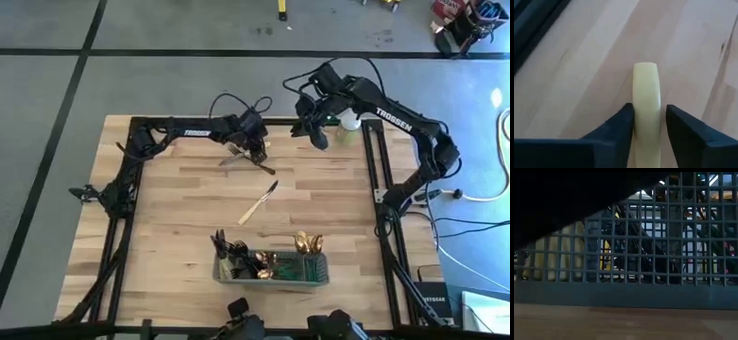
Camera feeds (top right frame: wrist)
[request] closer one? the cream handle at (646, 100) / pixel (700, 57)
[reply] the cream handle at (646, 100)
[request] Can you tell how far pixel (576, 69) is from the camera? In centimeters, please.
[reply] 12.8 cm
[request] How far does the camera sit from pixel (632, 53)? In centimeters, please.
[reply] 13.1 cm
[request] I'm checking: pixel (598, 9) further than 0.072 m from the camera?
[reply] yes
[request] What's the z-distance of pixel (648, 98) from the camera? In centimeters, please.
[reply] 9.7 cm
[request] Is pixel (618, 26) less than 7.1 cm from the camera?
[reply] no
